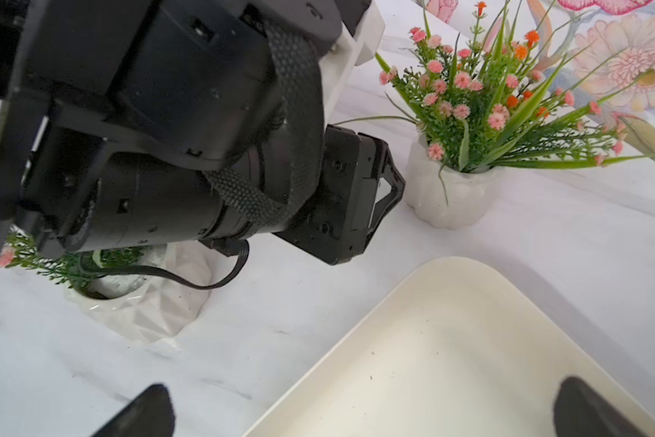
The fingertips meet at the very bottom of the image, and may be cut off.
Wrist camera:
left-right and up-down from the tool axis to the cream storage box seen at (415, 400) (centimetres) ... right: 4, down: 19
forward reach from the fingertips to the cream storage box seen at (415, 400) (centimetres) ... 14
